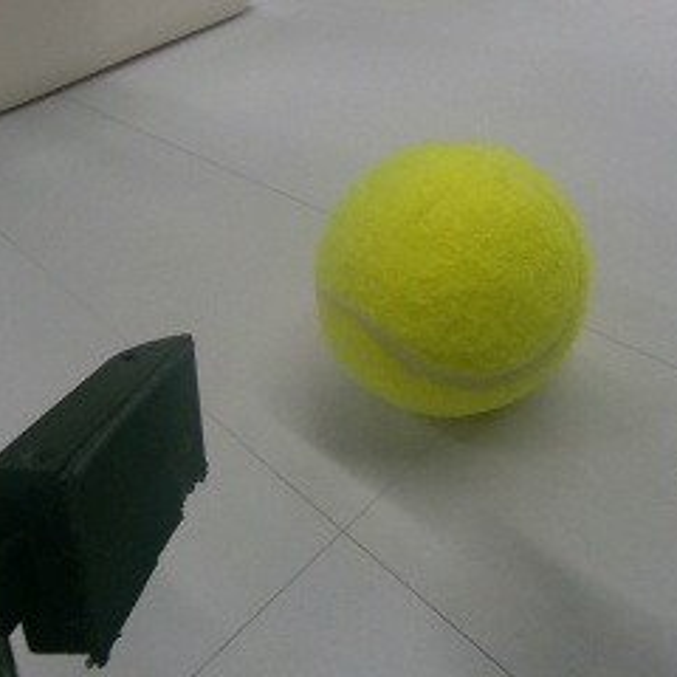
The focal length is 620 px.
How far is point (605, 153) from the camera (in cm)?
25.5
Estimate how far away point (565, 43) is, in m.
0.346
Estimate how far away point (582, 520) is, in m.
0.139
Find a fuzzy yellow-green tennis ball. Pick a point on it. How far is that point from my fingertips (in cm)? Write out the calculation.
Where the fingertips would meet: at (439, 373), depth ~ 11.2 cm
Fuzzy yellow-green tennis ball: at (452, 246), depth ~ 12.3 cm
Ahead = object depth - fingertip depth = 12.3 - 11.2 = 1.1 cm
Right of the fingertips ~ 0.3 cm
Down from the fingertips ~ -2.5 cm
Straight-line distance = sqrt(ahead**2 + right**2 + down**2) = sqrt(1.1**2 + 0.3**2 + (-2.5)**2) = 2.7 cm
